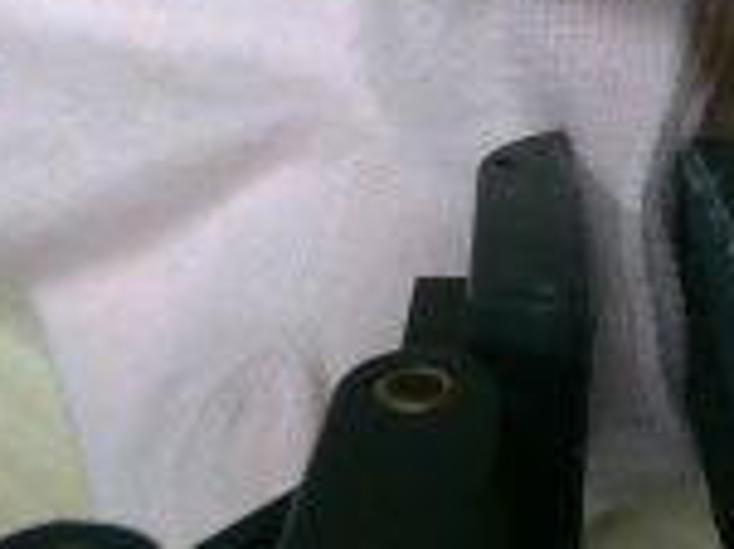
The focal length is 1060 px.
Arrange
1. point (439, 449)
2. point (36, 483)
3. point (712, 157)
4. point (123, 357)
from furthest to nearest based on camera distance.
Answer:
point (36, 483) > point (123, 357) > point (712, 157) > point (439, 449)

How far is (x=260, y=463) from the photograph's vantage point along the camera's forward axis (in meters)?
0.104

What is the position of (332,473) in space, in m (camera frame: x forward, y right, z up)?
(0.065, -0.002, -0.012)

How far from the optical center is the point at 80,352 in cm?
11.3

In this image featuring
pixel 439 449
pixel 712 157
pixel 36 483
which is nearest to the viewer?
pixel 439 449

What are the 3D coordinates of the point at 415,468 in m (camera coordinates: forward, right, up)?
(0.065, 0.003, -0.012)

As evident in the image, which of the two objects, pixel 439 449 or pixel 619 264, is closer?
pixel 439 449

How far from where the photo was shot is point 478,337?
0.077 m

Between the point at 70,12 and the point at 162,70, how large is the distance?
0.013m

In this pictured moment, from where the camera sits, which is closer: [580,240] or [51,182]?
[580,240]

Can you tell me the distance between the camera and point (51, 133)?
0.108 m

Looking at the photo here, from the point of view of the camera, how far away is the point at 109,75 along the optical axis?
107mm

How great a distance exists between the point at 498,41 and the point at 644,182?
1.9 cm

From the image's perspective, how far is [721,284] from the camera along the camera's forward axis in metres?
0.079

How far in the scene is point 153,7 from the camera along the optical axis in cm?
10.6

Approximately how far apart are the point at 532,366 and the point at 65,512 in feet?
0.233

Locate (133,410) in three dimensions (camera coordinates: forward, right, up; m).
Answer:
(0.110, -0.022, -0.013)

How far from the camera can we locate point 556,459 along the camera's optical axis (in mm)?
77

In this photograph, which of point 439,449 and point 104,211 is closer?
point 439,449

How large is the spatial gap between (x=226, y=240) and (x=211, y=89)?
1.5 cm

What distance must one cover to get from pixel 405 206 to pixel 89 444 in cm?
4.1

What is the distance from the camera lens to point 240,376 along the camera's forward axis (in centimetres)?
10.5
